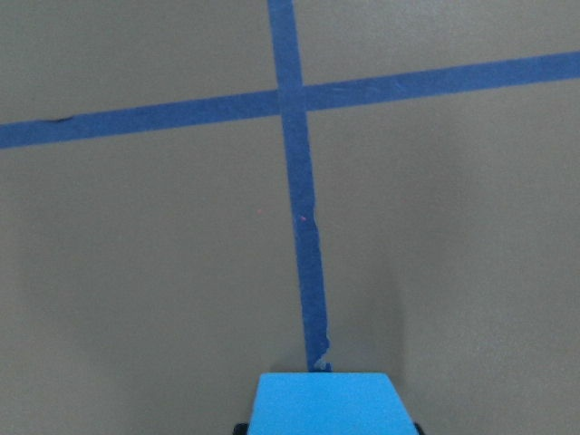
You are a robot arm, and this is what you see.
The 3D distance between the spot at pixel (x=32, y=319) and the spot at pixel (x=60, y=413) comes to 0.042 m.
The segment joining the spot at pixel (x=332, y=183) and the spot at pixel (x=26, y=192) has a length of 0.126 m.
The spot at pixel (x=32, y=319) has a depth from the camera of 0.175 m.
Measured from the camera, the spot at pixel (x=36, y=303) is 0.175 m away.
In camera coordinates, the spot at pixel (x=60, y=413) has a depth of 0.176 m.
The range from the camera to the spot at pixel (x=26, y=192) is 0.173 m.
